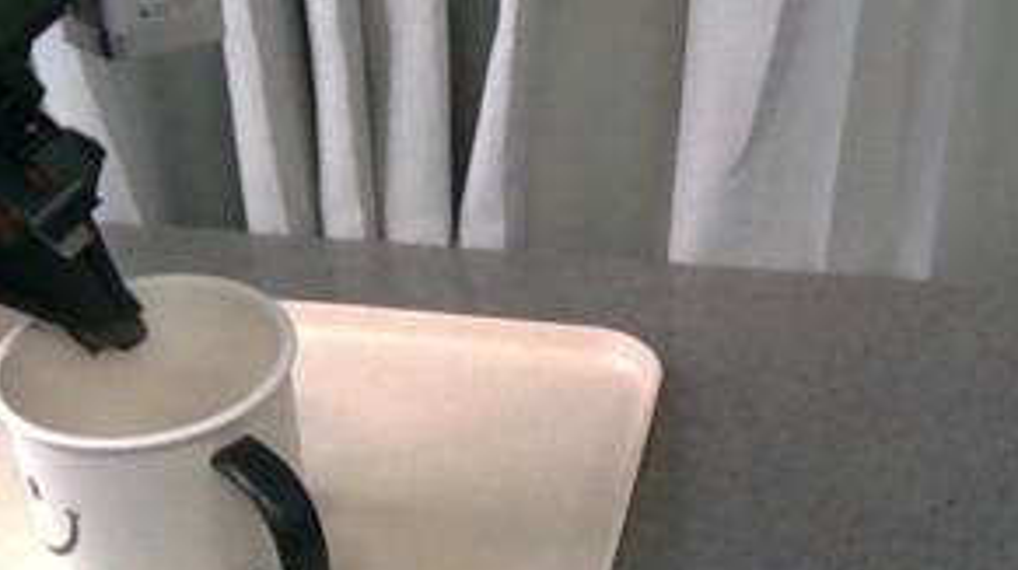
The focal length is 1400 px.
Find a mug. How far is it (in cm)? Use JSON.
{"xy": [159, 449], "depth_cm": 41.5}
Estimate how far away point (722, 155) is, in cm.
65.1
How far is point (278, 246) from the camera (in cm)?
72.3
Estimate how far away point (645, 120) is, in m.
0.68
